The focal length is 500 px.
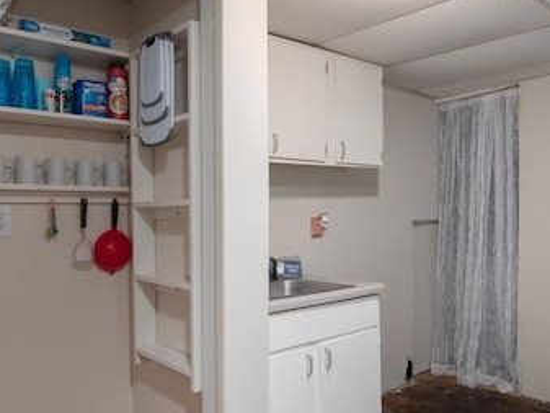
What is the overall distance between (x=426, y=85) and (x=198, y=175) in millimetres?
2494

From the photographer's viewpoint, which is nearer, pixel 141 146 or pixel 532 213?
pixel 141 146

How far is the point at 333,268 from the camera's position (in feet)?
10.5

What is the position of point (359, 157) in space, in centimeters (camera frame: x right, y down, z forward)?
(51, -28, 299)

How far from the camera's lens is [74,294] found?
217 centimetres

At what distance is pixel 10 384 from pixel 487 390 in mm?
3098

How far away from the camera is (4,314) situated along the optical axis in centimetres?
200

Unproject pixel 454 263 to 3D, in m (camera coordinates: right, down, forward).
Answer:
(1.42, 0.46, 3.91)

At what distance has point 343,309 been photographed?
2.38m

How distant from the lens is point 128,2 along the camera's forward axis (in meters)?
2.38

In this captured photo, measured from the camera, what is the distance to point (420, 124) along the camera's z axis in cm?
393

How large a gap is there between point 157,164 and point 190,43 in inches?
23.5

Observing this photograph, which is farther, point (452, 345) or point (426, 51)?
point (452, 345)

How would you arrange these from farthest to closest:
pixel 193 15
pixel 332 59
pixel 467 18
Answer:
pixel 332 59 > pixel 467 18 > pixel 193 15

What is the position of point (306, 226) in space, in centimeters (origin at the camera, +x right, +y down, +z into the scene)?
(19, 13, 307)

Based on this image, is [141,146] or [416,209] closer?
[141,146]

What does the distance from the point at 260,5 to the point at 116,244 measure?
1.14m

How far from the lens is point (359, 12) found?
7.75ft

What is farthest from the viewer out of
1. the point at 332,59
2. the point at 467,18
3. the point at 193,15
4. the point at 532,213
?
the point at 532,213

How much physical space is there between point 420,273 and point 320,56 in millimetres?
1979

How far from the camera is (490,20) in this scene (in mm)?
2457

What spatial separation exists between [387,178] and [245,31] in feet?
7.05

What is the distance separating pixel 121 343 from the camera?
2.29m
